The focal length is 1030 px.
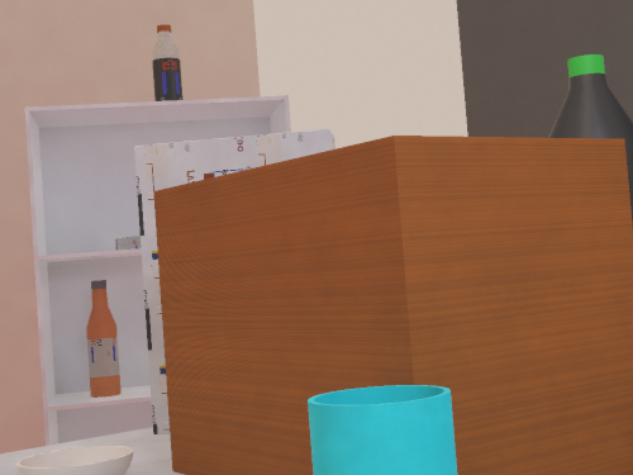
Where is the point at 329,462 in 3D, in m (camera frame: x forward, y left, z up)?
(0.488, -0.006, -0.106)

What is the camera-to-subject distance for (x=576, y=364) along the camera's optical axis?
64.4 cm

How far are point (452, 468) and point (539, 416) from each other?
0.145 meters

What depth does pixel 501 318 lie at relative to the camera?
609mm

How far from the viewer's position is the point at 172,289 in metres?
0.796

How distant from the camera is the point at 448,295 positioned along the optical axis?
58.6 centimetres

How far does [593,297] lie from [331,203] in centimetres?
18.1

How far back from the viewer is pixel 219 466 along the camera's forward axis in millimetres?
748

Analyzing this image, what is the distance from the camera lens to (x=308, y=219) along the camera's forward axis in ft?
2.108

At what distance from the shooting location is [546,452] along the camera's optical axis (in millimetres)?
623

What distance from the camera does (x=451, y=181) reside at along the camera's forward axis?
59.3cm

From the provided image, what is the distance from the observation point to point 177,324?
0.792 m

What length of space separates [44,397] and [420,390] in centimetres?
155.0

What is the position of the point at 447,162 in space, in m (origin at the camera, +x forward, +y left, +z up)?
(0.593, -0.076, 0.043)

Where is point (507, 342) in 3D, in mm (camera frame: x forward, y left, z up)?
(610, -113, -62)
